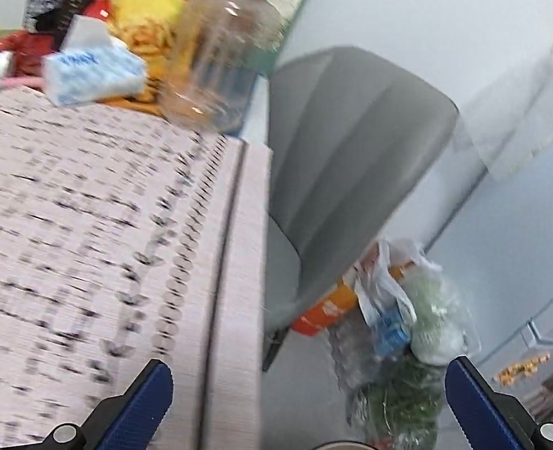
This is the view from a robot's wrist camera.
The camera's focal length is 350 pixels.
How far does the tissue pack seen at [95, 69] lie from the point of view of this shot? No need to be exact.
Around 15 in.
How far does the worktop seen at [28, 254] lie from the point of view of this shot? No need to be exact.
Around 8 in.
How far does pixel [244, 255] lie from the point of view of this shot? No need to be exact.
Around 11 in.
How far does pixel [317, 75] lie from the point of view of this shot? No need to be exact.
Around 30 in.
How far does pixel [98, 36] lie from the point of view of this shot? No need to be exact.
Around 14 in.
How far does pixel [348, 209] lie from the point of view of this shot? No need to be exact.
Around 25 in.
